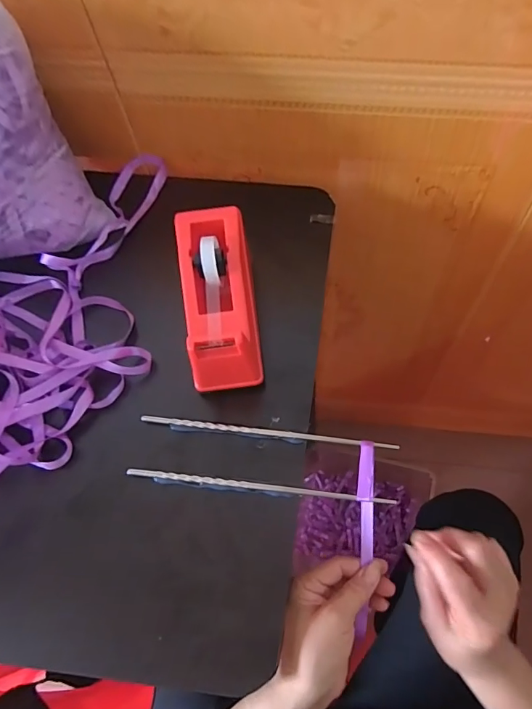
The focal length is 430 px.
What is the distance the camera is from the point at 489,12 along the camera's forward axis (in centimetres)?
39.0

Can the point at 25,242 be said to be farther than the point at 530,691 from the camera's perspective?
Yes

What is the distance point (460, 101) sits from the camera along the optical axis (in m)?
0.452

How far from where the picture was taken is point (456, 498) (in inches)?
30.24

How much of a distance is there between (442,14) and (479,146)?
12.8 centimetres

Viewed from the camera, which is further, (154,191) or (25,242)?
(154,191)

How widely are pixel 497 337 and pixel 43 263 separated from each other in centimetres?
67.9

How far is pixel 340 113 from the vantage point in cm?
49.0

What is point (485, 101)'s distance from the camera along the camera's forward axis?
0.447 m

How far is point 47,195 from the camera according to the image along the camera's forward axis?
1.570 feet

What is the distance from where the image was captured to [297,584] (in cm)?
32.8

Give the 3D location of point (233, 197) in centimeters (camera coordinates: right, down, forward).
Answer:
(-3.1, -17.2, 55.7)

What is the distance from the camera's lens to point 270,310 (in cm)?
44.9

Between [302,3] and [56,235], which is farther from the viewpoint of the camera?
[56,235]

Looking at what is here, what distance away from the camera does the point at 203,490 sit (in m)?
0.352

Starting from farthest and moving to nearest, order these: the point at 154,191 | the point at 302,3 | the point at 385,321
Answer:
the point at 385,321, the point at 154,191, the point at 302,3

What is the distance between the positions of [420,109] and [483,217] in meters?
0.156

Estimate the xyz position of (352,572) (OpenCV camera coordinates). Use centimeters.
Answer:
(7.5, 18.7, 33.5)

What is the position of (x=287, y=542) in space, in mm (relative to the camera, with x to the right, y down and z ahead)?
(19, 153, 324)

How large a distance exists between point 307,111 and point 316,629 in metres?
0.495

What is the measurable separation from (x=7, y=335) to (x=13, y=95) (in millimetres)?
205

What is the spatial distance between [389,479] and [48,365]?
85.0 centimetres

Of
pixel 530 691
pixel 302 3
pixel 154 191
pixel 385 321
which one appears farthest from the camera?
pixel 385 321
